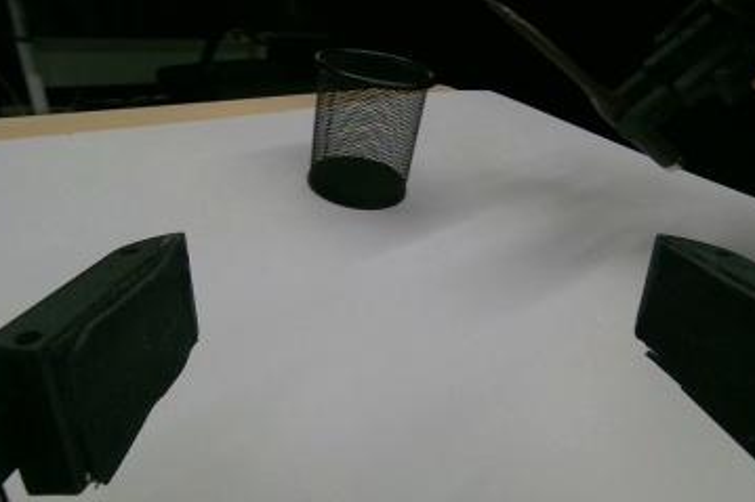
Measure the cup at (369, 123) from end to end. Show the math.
True span: about 12.9 cm
Endpoints: (364, 209), (375, 52)
Span in pixels = sqrt((375 - 364)^2 + (209 - 52)^2) = 157 px
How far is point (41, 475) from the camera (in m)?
0.061
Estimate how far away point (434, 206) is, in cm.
38.2
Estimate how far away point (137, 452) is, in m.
0.175
